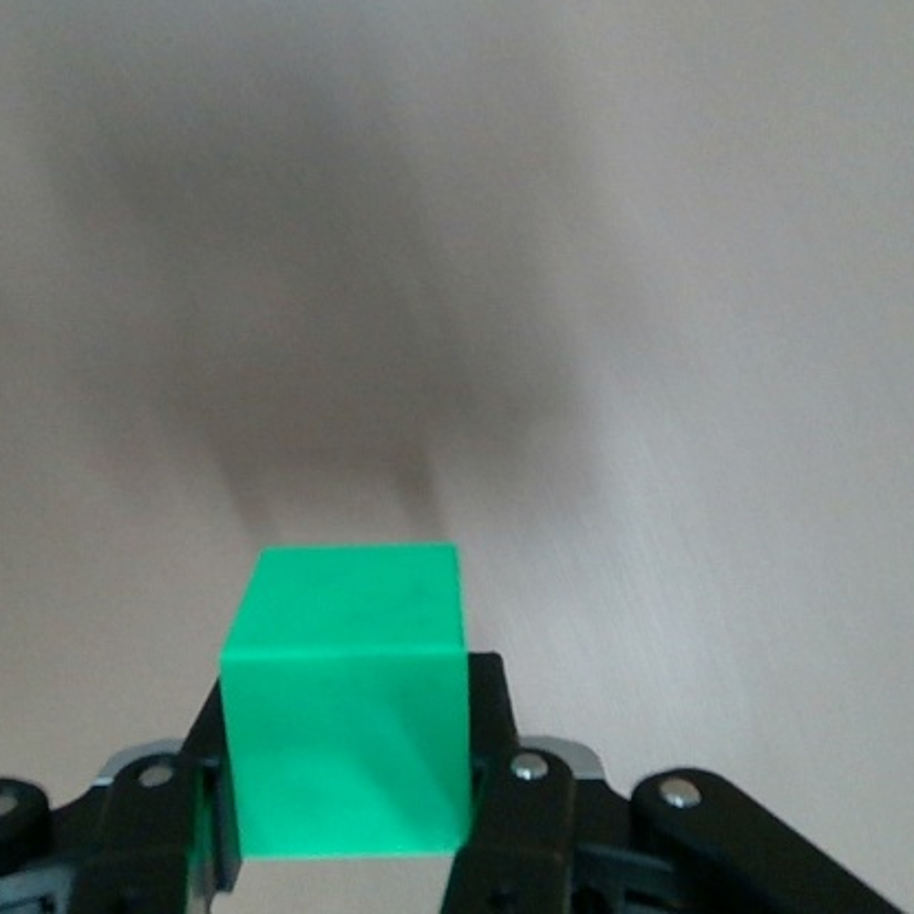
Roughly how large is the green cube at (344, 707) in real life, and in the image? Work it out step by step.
Actual size ≈ 4.8 cm
Edge pixels: (340, 546), (349, 855)
Size in the image = sqrt((349 - 340)^2 + (855 - 546)^2) = 309 px
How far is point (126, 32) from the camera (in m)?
0.21
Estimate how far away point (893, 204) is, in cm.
20.3
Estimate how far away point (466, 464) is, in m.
0.22
